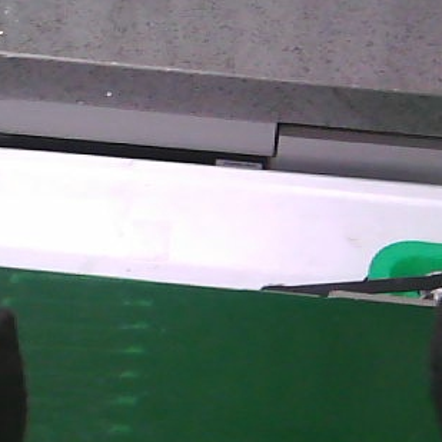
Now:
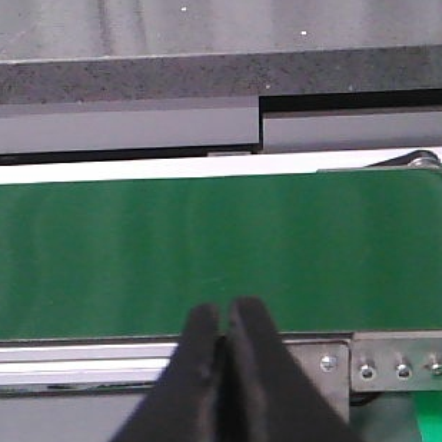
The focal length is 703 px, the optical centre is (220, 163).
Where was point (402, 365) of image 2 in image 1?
out of view
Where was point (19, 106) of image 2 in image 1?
[14, 94]
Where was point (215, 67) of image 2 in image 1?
[234, 89]
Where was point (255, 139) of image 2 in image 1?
[268, 152]
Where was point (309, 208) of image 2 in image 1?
[317, 363]
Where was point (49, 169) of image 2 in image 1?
[44, 161]
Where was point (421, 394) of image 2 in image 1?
out of view
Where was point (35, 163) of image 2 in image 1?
[29, 147]
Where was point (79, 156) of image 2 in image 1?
[77, 146]
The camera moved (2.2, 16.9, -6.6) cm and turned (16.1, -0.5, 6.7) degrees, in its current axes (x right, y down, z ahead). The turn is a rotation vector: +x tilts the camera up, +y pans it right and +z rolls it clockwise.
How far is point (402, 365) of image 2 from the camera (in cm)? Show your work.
Same point in image 1: out of view, so can't triangulate
Depth ≈ 28.8 cm
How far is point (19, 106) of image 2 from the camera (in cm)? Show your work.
Same point in image 1: (14, 94)
Lens distortion: small
Without the rotation = (14, 94) rotated by (-16.1, 0.5, -6.7) degrees = (22, 317)
Shift in y = 317 - 106 = 211 px
Pixels from centre = 317 - 163 = 154 px
Depth = (focal length · move down - pixels from centre · move ahead) / shift = (703 · 16.9 - 154 · (-6.6)) / 211 = (11880.7 - (-1016.4)) / 211 = 12897.1 / 211 = 61.1 cm
